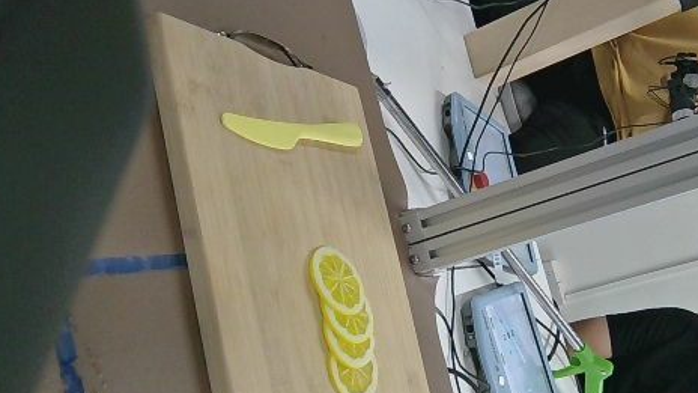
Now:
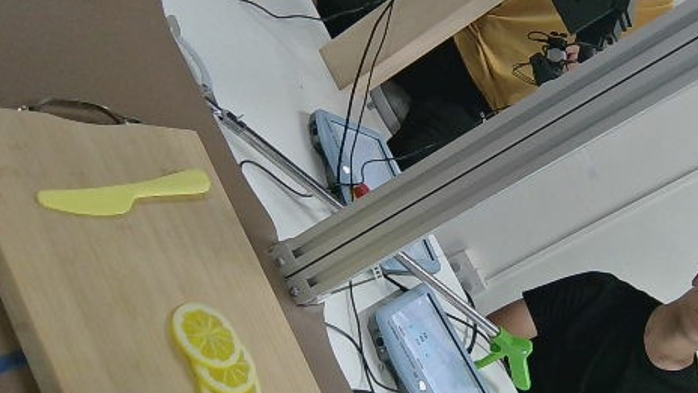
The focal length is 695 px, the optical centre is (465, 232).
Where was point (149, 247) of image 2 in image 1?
[303, 186]
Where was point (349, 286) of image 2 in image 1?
[453, 268]
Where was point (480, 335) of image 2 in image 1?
[560, 345]
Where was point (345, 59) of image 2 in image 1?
[487, 49]
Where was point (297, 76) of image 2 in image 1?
[440, 56]
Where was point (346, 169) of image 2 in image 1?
[470, 155]
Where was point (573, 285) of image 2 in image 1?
[659, 318]
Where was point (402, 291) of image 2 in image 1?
[496, 285]
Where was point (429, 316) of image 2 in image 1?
[518, 316]
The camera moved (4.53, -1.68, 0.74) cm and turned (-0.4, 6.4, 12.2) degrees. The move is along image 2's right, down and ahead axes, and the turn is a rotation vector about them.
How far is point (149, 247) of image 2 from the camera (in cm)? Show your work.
Match in image 1: (303, 186)
Lens distortion: small
Without the rotation = (303, 186) rotated by (0.4, -6.4, -12.2) degrees = (212, 224)
Disparity in x = 212 − 149 = 63 px
Pixels from centre = 212 − 465 = -253 px
Depth = (focal length × move right − pixels from centre × move ahead) / disparity = (695 × 4.53 − (-253) × 0.74) / 63 = (3148.35 − (-187.22)) / 63 = 3335.57 / 63 = 52.9 cm
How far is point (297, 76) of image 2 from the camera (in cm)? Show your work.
Match in image 1: (440, 56)
Lens distortion: small
Without the rotation = (440, 56) rotated by (0.4, -6.4, -12.2) degrees = (324, 66)
Disparity in x = 324 − 297 = 27 px
Pixels from centre = 324 − 465 = -141 px
Depth = (focal length × move right − pixels from centre × move ahead) / disparity = (695 × 4.53 − (-141) × 0.74) / 27 = (3148.35 − (-104.34)) / 27 = 3252.69 / 27 = 120.5 cm
